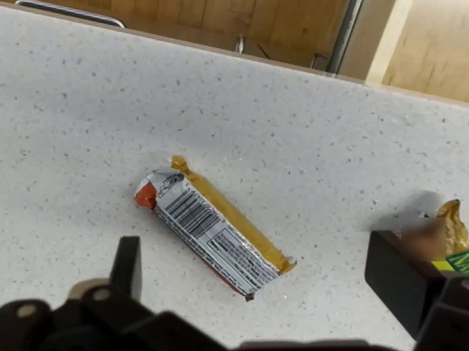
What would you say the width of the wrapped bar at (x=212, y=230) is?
4.3 centimeters.
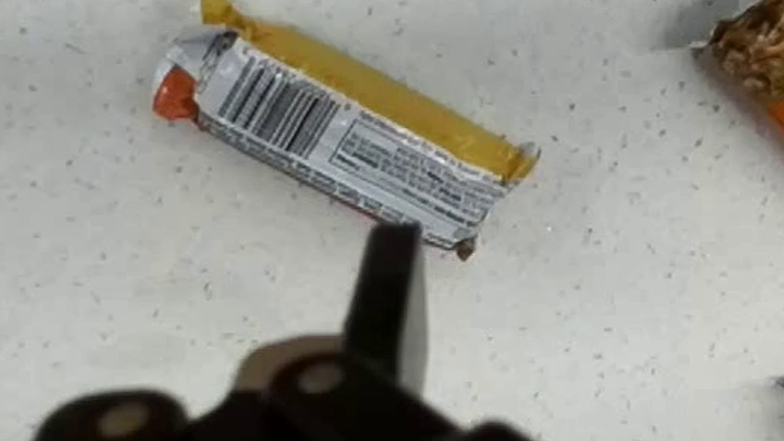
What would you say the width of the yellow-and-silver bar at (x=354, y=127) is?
4.3 centimeters.
